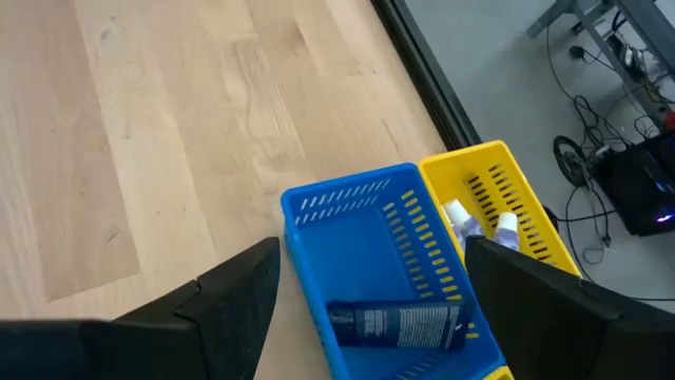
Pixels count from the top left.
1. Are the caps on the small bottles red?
No, the caps on the small bottles are white.
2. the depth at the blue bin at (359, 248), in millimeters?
276 millimetres.
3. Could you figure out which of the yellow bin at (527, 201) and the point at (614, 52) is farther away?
The point at (614, 52).
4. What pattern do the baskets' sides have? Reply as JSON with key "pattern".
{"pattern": "rows of slots"}
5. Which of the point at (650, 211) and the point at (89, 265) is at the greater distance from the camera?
The point at (650, 211).
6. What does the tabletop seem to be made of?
Light-coloured wood
